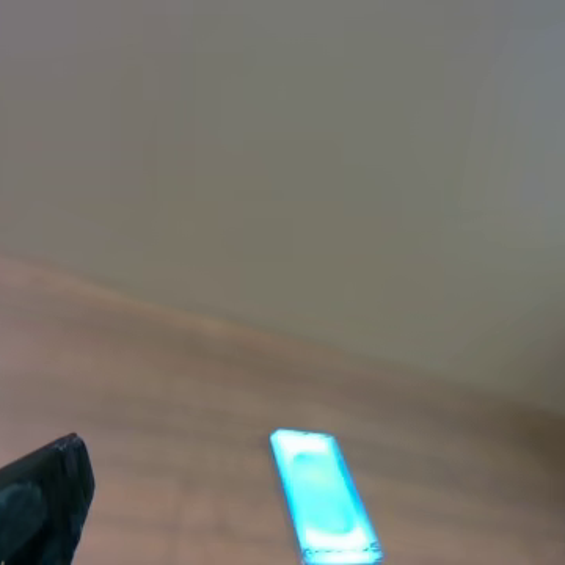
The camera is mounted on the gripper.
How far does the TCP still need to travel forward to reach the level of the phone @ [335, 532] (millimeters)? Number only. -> 215
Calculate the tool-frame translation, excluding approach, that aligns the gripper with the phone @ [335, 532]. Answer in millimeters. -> 8 to the left, 296 down
